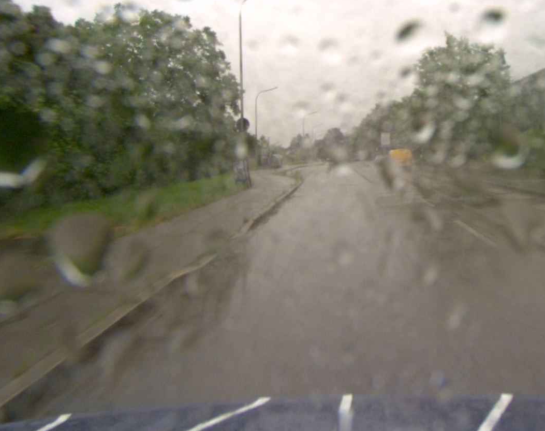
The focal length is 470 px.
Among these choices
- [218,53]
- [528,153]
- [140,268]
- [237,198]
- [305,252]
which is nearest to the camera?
[140,268]

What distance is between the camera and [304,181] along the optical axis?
1123 inches

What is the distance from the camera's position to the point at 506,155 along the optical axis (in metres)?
28.1

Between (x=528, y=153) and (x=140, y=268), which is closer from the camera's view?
(x=140, y=268)

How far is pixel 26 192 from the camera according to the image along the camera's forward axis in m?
11.6

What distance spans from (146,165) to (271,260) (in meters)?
13.5

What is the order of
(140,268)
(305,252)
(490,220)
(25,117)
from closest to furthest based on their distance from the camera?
(140,268), (305,252), (25,117), (490,220)

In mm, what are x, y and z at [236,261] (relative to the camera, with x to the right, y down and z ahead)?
(-499, 718, 7983)

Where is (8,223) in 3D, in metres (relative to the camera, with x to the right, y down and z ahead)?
(-5.41, 0.08, 11.11)

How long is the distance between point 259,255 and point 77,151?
23.9 ft

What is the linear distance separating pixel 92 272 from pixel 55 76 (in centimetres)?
743

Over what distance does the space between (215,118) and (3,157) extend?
23.0m

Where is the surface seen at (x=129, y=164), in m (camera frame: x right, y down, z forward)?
(-4.58, -1.77, 16.62)

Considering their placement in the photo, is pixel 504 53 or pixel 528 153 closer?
pixel 528 153

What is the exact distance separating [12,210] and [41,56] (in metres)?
3.78

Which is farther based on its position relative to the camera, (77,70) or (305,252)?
(77,70)

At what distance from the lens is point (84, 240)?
31.8ft

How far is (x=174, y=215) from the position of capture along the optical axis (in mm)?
11813

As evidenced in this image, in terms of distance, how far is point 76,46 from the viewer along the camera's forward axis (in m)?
14.3

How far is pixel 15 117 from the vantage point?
10282 mm

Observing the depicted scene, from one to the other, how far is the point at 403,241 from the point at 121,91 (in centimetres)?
1195

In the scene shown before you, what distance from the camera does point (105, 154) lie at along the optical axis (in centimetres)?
1534

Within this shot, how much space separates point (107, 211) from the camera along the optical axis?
12.2 m
